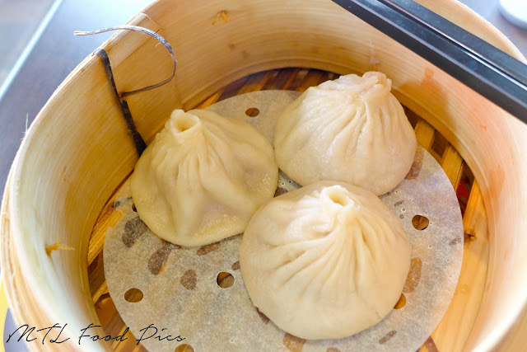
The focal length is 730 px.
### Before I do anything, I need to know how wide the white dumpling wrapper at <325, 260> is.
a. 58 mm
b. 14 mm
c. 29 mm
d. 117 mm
a. 58 mm

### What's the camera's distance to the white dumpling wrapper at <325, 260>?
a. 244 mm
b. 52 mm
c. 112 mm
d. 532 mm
a. 244 mm

